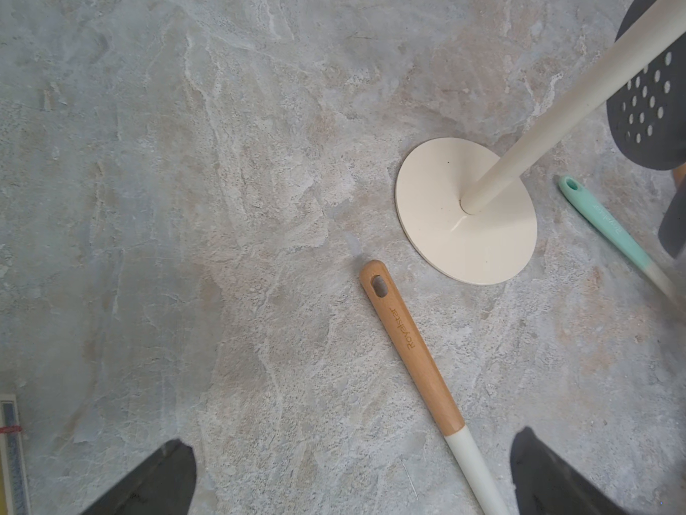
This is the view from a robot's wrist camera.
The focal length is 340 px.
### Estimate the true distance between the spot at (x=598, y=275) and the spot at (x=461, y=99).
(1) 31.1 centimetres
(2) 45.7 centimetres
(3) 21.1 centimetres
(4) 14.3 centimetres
3

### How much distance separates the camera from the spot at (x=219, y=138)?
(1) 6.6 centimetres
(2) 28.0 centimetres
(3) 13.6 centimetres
2

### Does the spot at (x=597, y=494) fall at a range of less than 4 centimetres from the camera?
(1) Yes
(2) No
2

